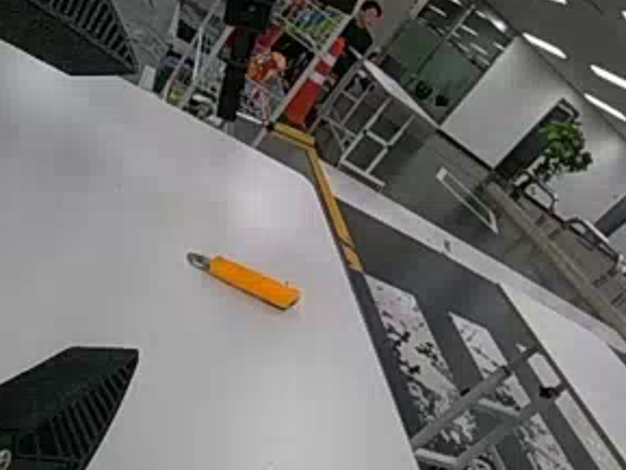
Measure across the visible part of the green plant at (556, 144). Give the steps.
Actual span ≈ 73.5 cm
Opposite edges: (550, 125), (565, 173)
Span in the image = √((565 - 550)² + (173 - 125)²) = 50 px
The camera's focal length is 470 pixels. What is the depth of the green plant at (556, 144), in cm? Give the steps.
Depth = focal length · actual span / span in the image = 470 · 73.5 / 50 = 690.9 cm
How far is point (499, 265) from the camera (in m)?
4.632
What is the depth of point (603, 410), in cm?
106.2
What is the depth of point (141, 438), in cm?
36.1
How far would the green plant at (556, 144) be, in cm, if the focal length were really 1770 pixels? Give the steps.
Depth = focal length · actual span / span in the image = 1770 · 73.5 / 50 = 2601.9 cm
